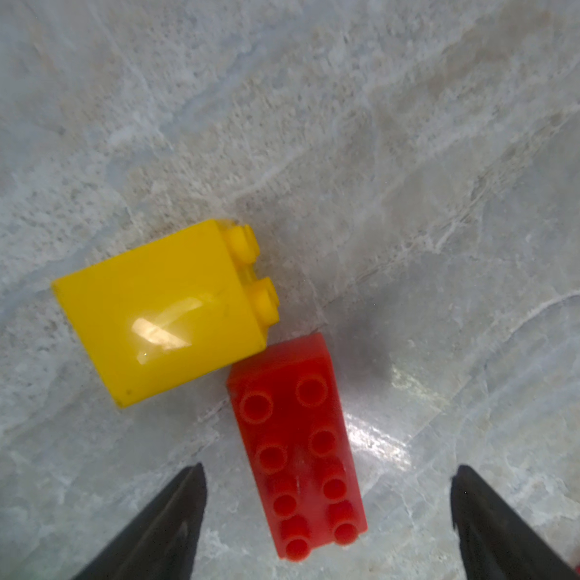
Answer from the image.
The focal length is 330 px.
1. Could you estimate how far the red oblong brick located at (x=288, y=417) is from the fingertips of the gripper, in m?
0.021m
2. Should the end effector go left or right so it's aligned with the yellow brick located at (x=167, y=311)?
Left
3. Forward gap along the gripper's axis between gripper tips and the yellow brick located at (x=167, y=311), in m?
0.006m
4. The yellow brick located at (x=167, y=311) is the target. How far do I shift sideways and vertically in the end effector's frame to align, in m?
0.037m to the left, 0.051m up
